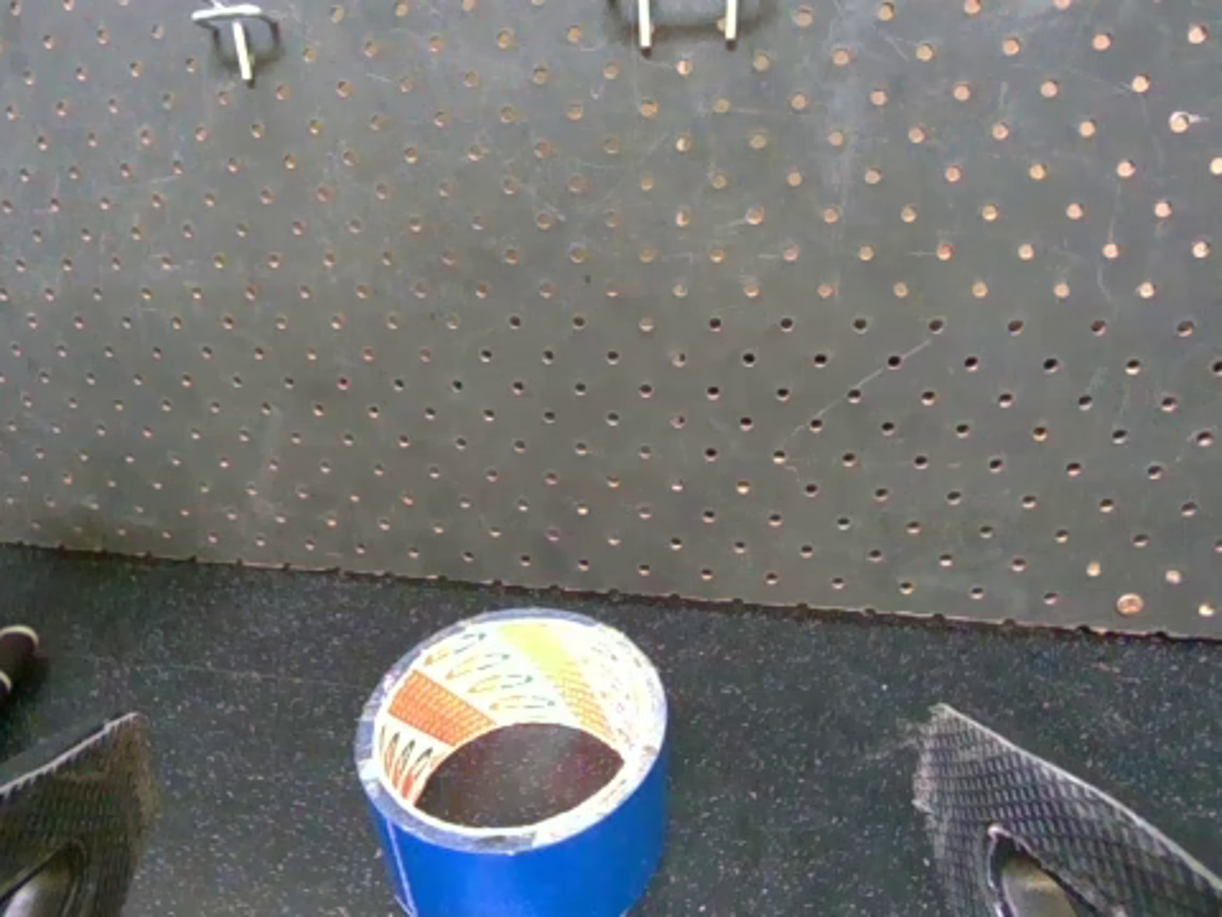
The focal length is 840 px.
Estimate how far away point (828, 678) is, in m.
0.306
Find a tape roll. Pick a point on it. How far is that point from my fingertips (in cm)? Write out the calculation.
Where the fingertips would meet: at (538, 723), depth ~ 9.9 cm
Tape roll: at (530, 666), depth ~ 28.0 cm
Forward = object depth - fingertip depth = 28.0 - 9.9 = 18.1 cm
Right of the fingertips ~ -0.2 cm
Down from the fingertips ~ 3.6 cm
Distance = sqrt(forward**2 + right**2 + down**2) = sqrt(18.1**2 + (-0.2)**2 + 3.6**2) = 18.5 cm
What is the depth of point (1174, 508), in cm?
28.9
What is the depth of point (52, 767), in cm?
8.0
